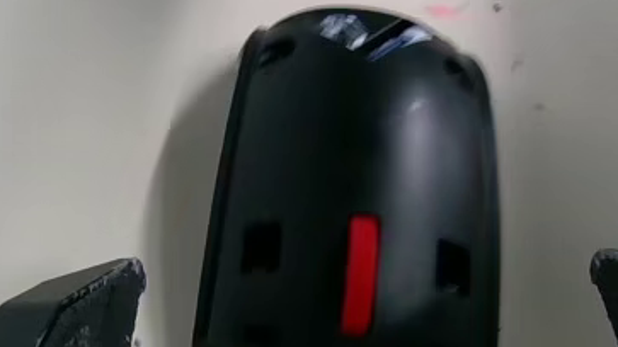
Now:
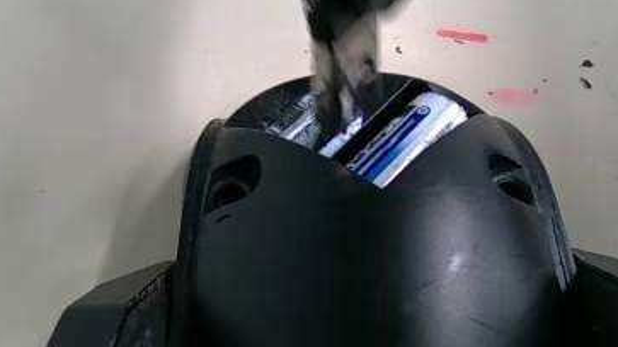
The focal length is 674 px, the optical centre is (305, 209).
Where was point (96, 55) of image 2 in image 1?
out of view
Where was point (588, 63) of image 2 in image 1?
out of view
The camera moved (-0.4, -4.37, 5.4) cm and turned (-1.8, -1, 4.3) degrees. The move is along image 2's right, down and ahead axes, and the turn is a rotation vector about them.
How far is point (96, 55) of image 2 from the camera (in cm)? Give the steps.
Same point in image 1: out of view, so can't triangulate
Estimated depth ≈ 14.6 cm
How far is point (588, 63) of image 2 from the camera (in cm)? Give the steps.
Same point in image 1: out of view, so can't triangulate
Estimated depth ≈ 14.6 cm
